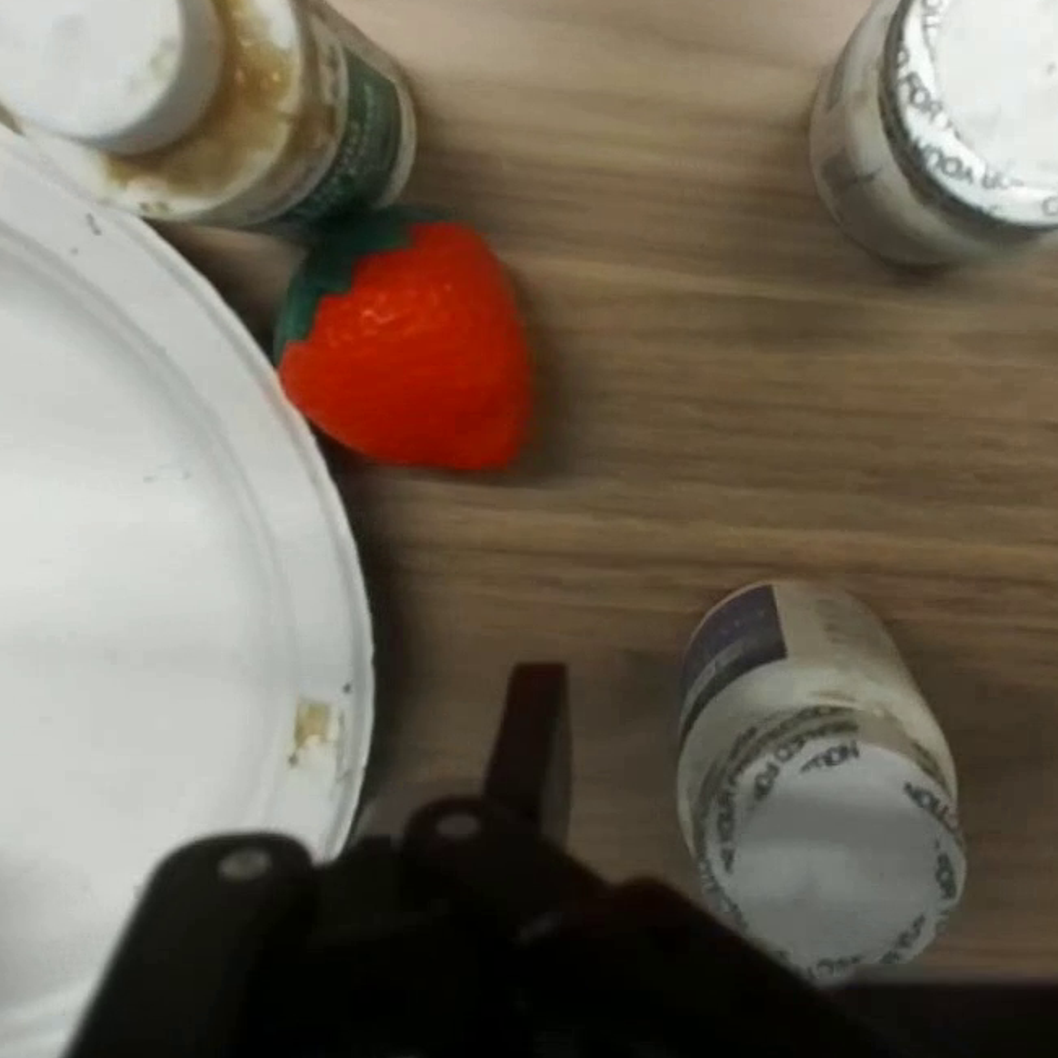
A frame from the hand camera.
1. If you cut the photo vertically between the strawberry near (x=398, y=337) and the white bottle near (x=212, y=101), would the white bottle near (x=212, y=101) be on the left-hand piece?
Yes
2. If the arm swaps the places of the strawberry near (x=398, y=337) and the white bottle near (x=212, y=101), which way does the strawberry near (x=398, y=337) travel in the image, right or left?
Left
